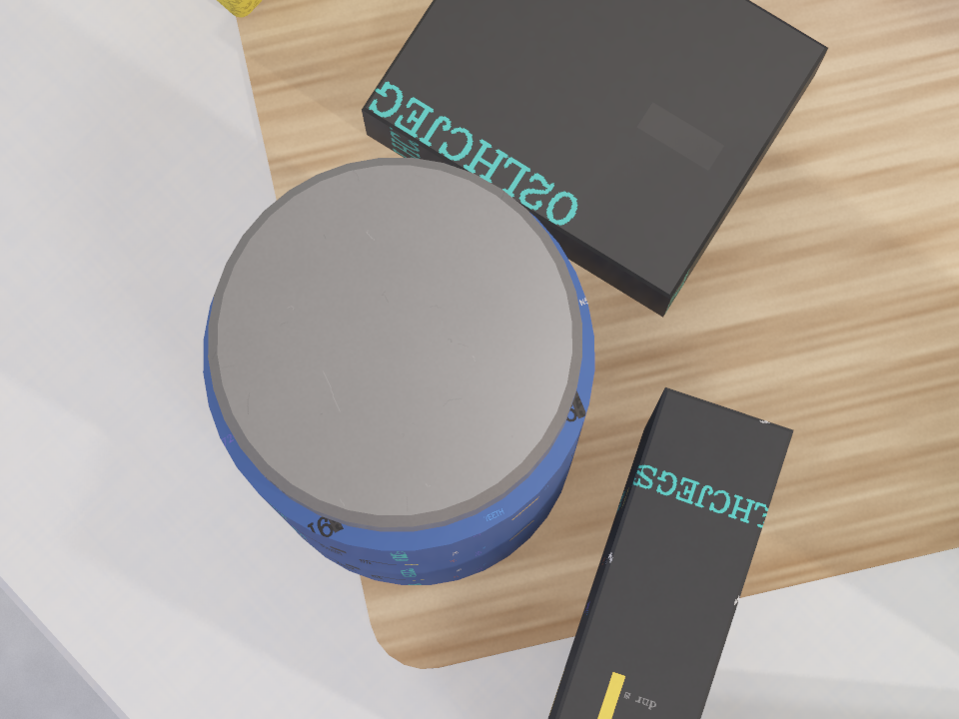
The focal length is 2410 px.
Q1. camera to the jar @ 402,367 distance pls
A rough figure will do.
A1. 452 millimetres

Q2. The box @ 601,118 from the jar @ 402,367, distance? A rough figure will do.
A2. 144 millimetres

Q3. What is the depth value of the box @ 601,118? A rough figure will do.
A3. 576 millimetres

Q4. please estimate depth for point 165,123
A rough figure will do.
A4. 605 millimetres

